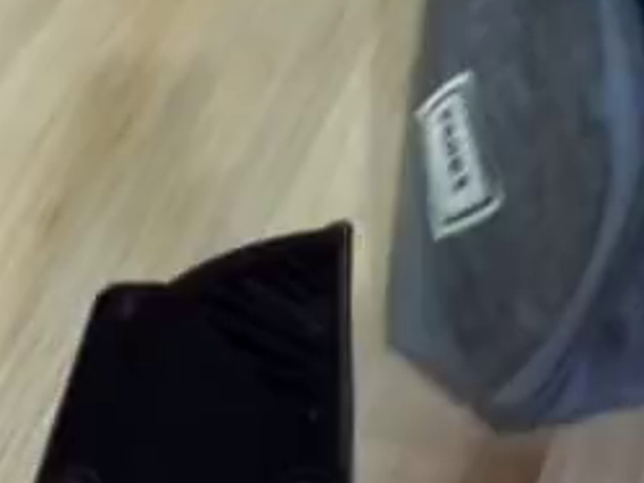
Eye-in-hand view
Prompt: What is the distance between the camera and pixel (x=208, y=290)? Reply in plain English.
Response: Measured from the camera, pixel (x=208, y=290) is 16.3 cm away.

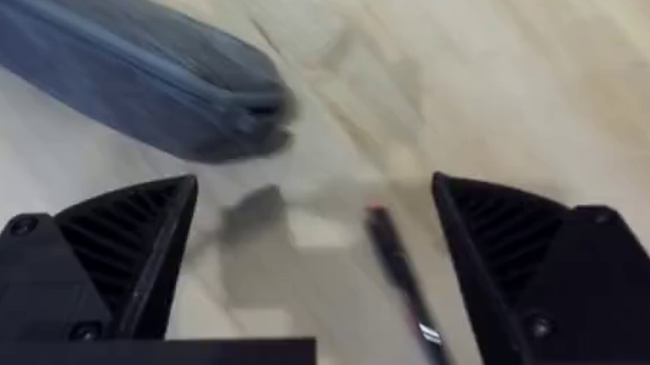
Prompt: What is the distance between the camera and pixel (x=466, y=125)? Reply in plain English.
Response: Measured from the camera, pixel (x=466, y=125) is 34.8 cm away.

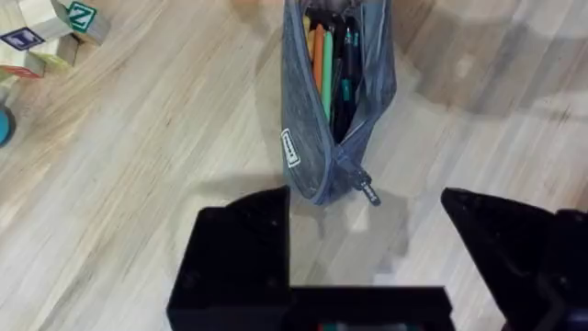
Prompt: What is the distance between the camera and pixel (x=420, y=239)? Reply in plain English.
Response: Measured from the camera, pixel (x=420, y=239) is 37.5 cm away.

